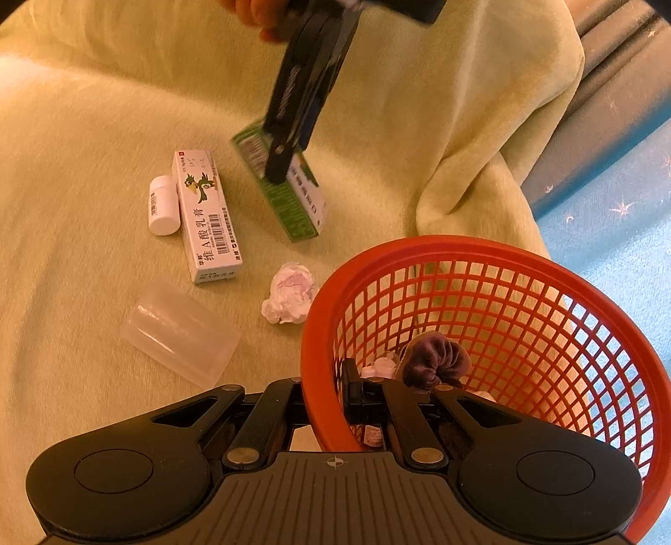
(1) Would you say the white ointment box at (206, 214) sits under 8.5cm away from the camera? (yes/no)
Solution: No
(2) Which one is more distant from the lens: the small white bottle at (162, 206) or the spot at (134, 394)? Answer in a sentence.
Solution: Of the small white bottle at (162, 206) and the spot at (134, 394), the more distant from the viewpoint is the small white bottle at (162, 206).
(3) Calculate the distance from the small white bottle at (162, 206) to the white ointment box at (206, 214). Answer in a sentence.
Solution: In the real scene, the small white bottle at (162, 206) and the white ointment box at (206, 214) are separated by 3.6cm, point to point.
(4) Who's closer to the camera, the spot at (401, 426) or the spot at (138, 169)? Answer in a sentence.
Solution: In the depth comparison of the spot at (401, 426) and the spot at (138, 169), the closer one is the spot at (401, 426).
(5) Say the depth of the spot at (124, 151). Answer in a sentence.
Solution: The distance between the camera and the spot at (124, 151) comes out to 21.4cm.
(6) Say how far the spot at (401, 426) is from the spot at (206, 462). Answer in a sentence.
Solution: The 3D distance between the spot at (401, 426) and the spot at (206, 462) comes to 4.4cm.
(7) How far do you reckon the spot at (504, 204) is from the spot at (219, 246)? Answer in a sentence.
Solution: Taking depth into account, the spot at (504, 204) and the spot at (219, 246) are 29.4cm apart.
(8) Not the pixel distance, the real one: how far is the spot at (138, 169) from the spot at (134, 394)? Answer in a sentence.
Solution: The estimated distance from the spot at (134, 394) to the spot at (138, 169) is 18.6cm.
